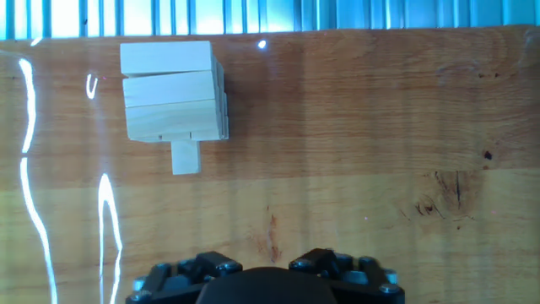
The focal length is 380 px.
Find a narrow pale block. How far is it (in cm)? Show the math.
Position in the image: (184, 148)
Edges: (171, 157), (200, 157)
Size in the image = 200 − 171 = 29 px
True size ≈ 2.7 cm
Distance from the camera = focal length × true size / size in the image = 380 × 2.7 / 29 = 35.4 cm
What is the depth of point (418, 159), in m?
0.429
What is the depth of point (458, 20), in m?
0.437
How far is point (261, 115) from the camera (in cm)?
42.5
